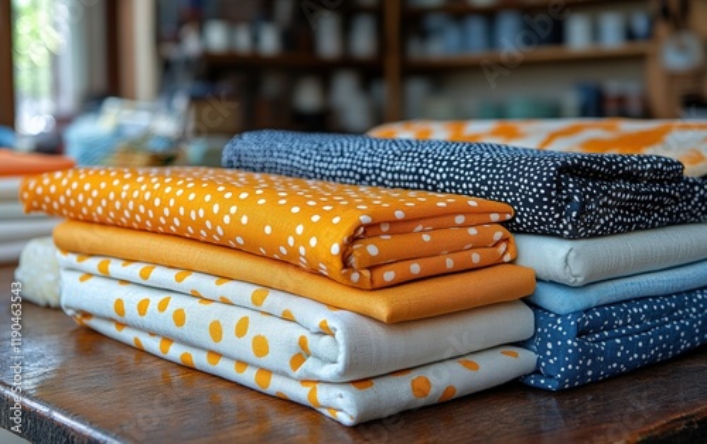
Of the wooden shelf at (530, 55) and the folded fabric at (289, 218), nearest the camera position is the folded fabric.
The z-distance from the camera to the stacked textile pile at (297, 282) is 113 centimetres.
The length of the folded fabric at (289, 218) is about 38 centimetres.
